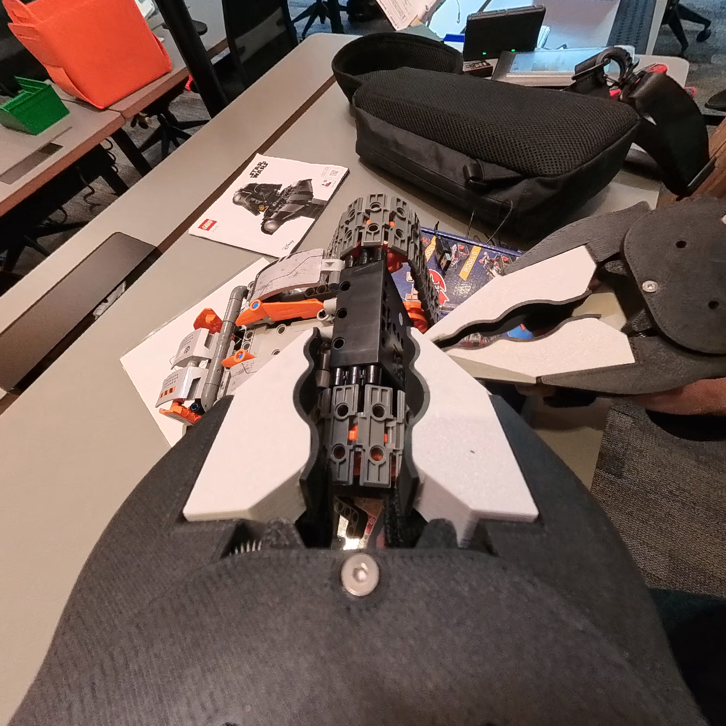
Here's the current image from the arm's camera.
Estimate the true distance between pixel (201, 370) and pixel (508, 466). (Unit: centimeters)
17.2 cm
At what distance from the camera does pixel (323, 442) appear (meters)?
0.112 m
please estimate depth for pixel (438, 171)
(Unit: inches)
14.6 in
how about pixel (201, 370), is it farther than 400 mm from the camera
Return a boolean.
false
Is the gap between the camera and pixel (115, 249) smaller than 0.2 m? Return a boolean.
false
